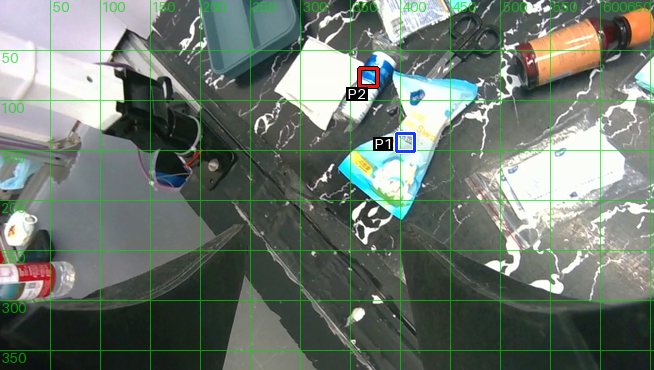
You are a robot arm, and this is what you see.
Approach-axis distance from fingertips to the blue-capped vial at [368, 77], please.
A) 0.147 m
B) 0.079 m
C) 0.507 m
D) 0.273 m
D
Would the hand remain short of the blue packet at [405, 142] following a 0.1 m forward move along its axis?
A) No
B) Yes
B
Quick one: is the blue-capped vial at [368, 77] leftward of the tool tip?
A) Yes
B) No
B
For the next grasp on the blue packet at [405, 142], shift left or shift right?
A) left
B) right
B
